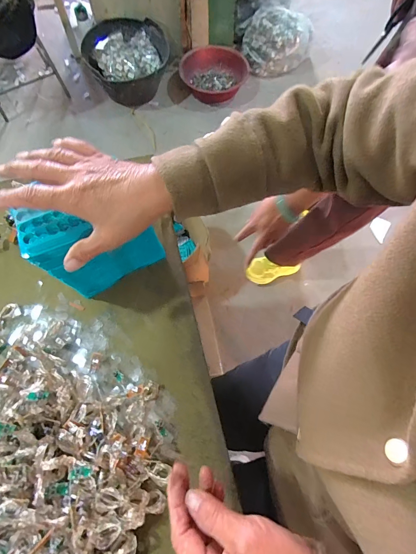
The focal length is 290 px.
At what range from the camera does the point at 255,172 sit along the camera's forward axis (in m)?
0.28

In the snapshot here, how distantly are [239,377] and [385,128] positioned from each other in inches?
18.91

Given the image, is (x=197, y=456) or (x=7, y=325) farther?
(x=7, y=325)

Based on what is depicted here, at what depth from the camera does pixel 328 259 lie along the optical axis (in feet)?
3.86

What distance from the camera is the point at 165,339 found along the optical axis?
39.7 centimetres

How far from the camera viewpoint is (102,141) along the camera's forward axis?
5.051 feet

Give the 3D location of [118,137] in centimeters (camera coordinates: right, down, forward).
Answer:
(-46.8, -72.8, 151.8)

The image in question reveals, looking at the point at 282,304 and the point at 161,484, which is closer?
the point at 161,484

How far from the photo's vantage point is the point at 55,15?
5.487 feet

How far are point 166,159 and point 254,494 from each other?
0.54 meters

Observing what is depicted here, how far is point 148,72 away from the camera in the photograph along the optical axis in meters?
1.43

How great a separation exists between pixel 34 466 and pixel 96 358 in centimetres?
12.2

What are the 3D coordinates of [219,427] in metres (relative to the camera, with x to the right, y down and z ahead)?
(0.014, 0.185, 0.357)

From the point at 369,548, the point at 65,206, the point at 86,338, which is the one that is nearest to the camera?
the point at 369,548

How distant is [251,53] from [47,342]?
1.82 meters

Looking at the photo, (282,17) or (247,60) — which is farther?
(247,60)

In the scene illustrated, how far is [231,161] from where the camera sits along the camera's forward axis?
0.27m

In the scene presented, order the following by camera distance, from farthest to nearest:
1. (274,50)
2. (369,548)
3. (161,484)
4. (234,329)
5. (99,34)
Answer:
(274,50) > (99,34) > (234,329) > (161,484) > (369,548)

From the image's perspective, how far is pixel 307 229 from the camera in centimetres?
93.6

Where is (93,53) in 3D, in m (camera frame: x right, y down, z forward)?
(-0.531, -1.040, 1.354)

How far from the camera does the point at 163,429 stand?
1.133ft

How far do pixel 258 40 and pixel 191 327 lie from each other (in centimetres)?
176.2
